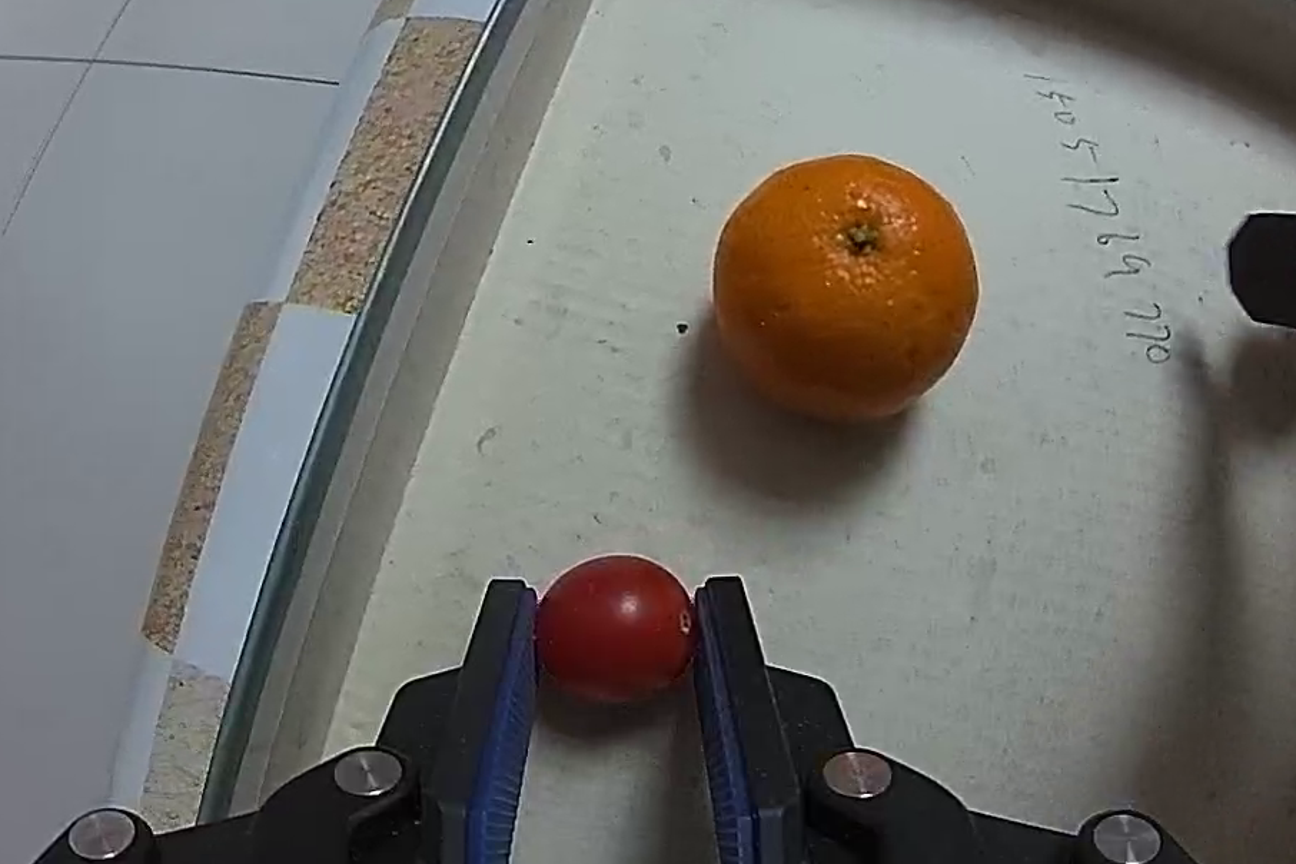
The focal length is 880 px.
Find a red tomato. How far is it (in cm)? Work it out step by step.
Position in the image: (612, 617)
Edge pixels: (614, 555), (614, 700)
Size in pixels = 700 - 555 = 145 px
True size ≈ 1.9 cm
Depth = focal length × true size / size in pixels = 880 × 1.9 / 145 = 11.5 cm
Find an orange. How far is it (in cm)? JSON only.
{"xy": [843, 269], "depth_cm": 11.1}
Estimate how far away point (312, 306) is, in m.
0.15
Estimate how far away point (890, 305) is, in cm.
11.1
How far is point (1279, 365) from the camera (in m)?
0.14
